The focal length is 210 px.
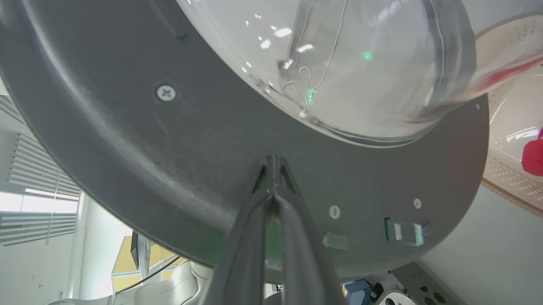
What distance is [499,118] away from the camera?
40.5 centimetres

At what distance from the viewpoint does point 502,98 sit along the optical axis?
1.317 ft

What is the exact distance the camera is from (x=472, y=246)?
0.425 metres
